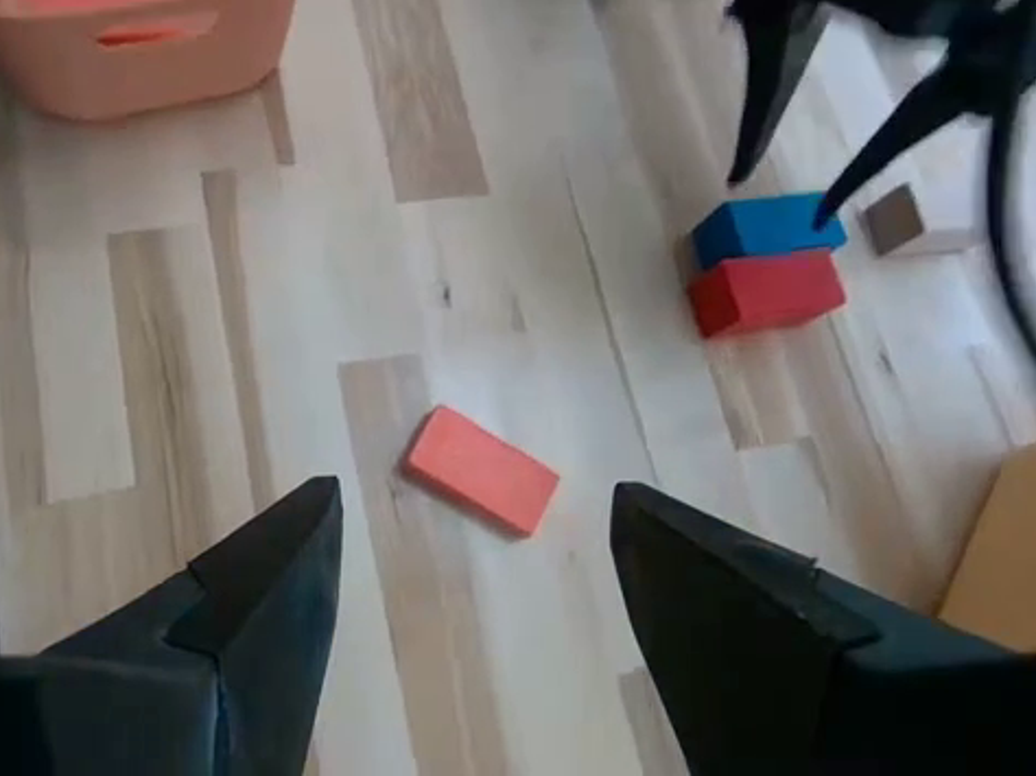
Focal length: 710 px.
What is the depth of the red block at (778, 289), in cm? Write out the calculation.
True size ≈ 6.7 cm
Endpoints: (692, 302), (837, 281)
Size in the image = √((837 − 692)² + (302 − 281)²) = 147 px
Depth = focal length × true size / size in the image = 710 × 6.7 / 147 = 32.4 cm
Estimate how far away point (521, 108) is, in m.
0.36
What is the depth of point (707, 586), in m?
0.08
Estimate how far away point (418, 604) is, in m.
0.29
